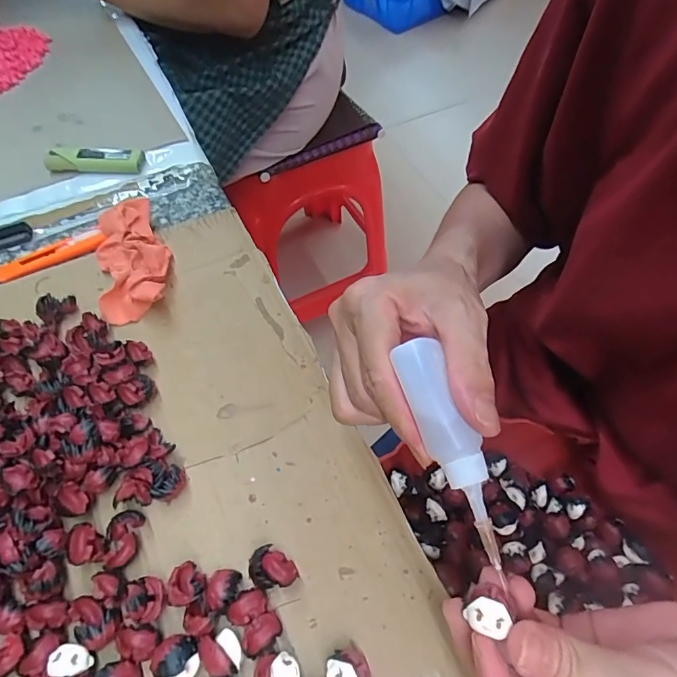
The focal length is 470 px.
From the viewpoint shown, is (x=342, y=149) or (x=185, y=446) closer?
(x=185, y=446)

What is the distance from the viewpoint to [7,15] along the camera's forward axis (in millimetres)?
533

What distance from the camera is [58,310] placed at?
0.31 m

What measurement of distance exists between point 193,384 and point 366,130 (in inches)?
25.68

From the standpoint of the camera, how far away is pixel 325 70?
690 millimetres

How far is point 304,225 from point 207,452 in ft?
3.75

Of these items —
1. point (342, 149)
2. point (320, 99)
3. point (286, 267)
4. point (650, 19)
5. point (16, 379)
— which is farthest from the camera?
point (286, 267)

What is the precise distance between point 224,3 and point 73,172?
341mm

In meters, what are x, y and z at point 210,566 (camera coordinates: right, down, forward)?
(-0.065, 0.116, 0.236)

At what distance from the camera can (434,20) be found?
6.021ft

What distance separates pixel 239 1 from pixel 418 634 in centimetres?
71.5

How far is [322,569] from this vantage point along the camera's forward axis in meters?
0.23

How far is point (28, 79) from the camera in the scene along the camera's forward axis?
1.562 ft

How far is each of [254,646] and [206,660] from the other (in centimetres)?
2.2

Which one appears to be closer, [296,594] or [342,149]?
[296,594]

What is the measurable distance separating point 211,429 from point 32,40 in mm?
512

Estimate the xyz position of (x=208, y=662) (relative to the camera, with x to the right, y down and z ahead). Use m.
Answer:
(-0.056, 0.140, 0.201)

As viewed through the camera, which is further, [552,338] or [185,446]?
[552,338]

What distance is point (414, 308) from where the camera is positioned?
21.8 cm

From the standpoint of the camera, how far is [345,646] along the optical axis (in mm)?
217

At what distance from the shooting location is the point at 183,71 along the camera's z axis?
0.61m

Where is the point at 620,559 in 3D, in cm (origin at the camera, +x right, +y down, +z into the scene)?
(20.5, 16.1, 33.8)

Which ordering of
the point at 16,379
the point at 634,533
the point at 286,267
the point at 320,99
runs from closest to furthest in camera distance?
1. the point at 16,379
2. the point at 634,533
3. the point at 320,99
4. the point at 286,267
